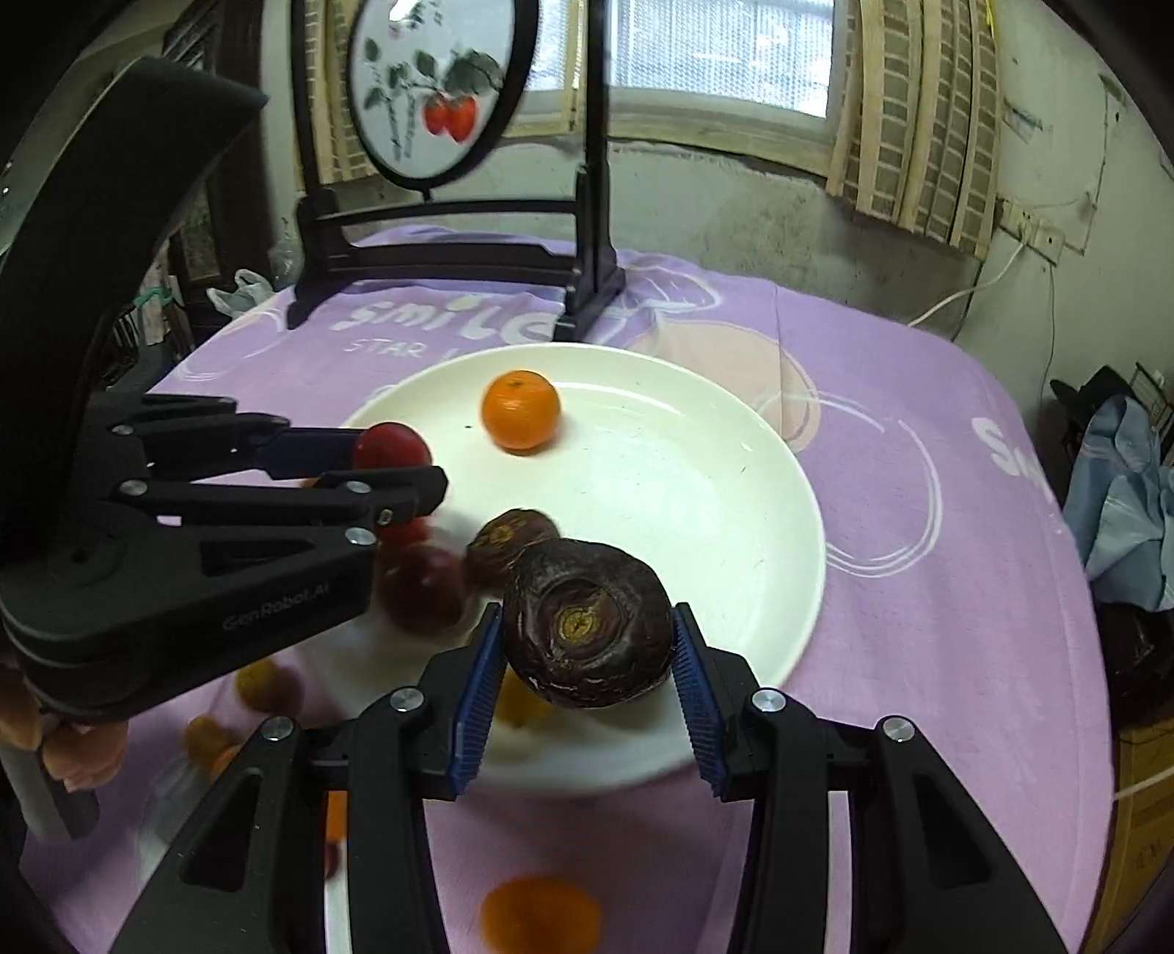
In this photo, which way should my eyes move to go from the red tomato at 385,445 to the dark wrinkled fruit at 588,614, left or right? Right
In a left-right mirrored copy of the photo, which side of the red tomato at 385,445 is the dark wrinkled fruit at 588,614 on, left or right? Left
